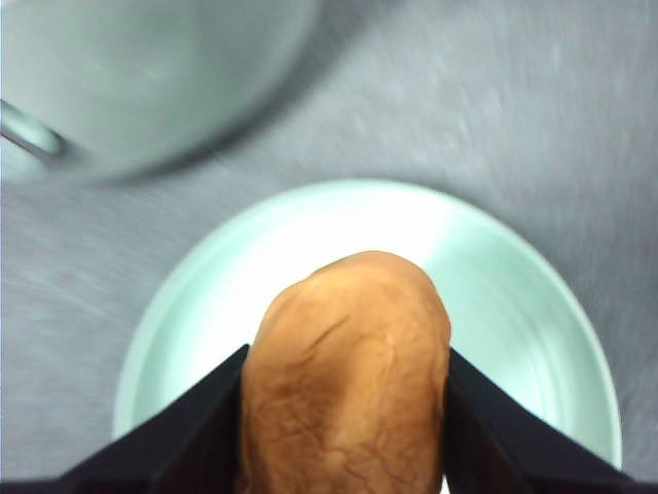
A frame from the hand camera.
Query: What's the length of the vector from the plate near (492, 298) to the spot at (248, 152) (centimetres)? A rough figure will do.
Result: 15 centimetres.
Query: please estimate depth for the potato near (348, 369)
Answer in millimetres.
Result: 90 millimetres.
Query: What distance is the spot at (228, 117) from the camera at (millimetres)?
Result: 225 millimetres.
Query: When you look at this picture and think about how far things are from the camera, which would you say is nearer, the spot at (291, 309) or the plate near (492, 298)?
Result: The spot at (291, 309).
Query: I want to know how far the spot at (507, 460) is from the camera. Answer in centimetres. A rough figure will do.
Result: 7 centimetres.
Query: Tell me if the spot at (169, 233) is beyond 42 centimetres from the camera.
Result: No.
